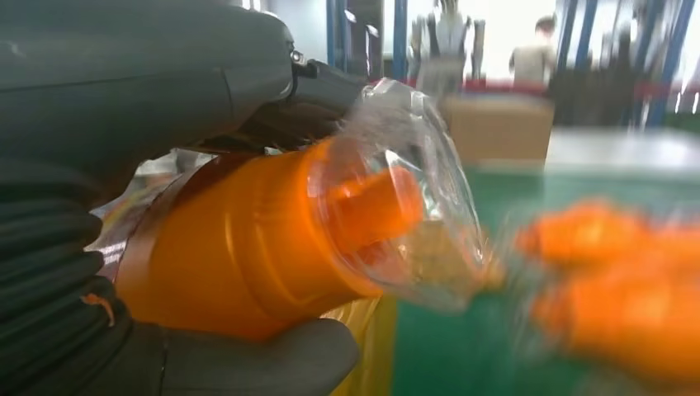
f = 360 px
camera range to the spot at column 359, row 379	24 centimetres.
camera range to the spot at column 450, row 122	76 centimetres.
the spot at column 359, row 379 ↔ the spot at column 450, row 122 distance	63 centimetres.
